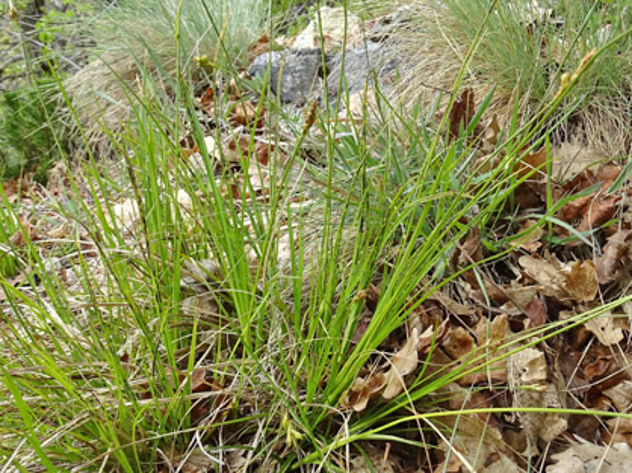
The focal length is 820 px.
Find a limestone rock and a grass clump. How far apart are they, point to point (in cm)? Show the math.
Limestone rock: at (291, 73), depth ≈ 116.1 cm
Grass clump: at (526, 8), depth ≈ 95.4 cm
Difference across the image ≈ 29.7 cm
Depth difference = 116.1 − 95.4 = 20.7 cm
Straight-line distance = √(difference across the image² + depth difference²) = √(29.7² + 20.7²) = 36.2 cm
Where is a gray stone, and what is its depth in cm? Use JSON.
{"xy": [365, 67], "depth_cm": 110.8}
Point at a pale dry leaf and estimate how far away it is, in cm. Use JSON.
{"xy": [597, 466], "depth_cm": 67.2}
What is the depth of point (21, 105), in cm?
117.0
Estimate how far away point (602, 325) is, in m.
0.744
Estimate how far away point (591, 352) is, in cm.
74.5
